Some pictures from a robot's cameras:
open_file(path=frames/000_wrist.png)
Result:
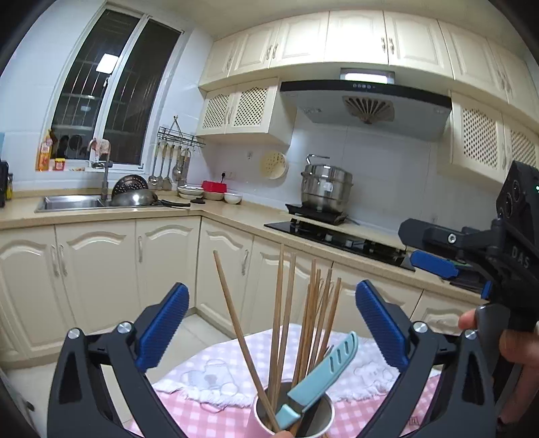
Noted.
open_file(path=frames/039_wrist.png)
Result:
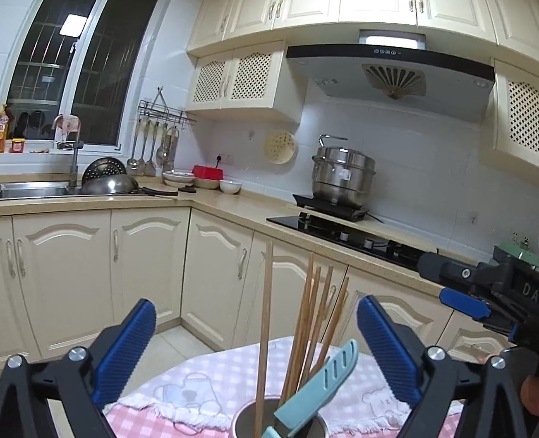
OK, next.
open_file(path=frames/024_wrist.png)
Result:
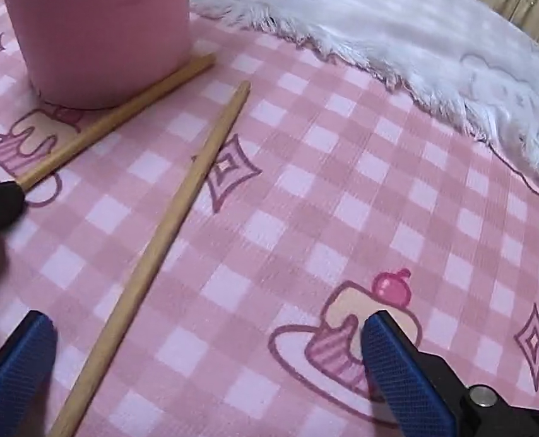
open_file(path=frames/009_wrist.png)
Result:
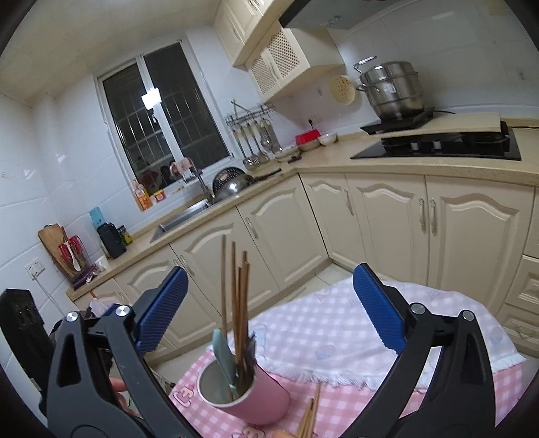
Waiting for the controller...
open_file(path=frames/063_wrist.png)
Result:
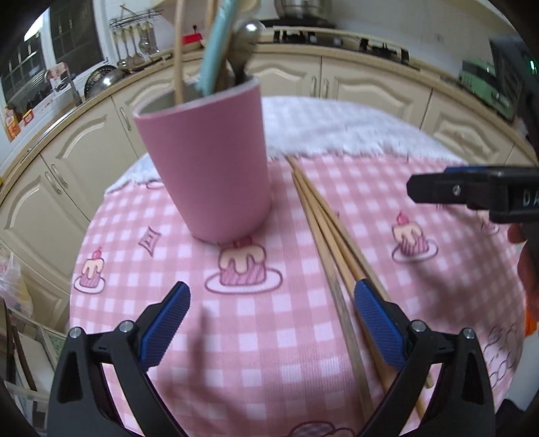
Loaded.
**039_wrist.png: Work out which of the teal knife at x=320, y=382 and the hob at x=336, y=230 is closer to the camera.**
The teal knife

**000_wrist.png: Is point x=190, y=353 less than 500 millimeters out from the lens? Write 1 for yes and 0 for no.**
0

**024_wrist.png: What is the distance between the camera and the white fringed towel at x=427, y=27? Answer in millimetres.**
Around 217 millimeters

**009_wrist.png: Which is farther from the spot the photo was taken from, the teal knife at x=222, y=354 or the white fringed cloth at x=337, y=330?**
The white fringed cloth

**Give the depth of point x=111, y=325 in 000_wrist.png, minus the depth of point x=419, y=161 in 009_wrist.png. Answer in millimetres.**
232 millimeters

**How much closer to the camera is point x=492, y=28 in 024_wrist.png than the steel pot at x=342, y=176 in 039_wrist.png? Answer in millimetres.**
790 millimeters

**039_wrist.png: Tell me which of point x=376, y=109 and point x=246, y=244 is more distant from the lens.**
Point x=376, y=109

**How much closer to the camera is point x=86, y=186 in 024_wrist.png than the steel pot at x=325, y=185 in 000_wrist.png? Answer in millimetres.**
891 millimeters

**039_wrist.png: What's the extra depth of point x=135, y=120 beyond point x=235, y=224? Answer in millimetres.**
Around 279 millimeters

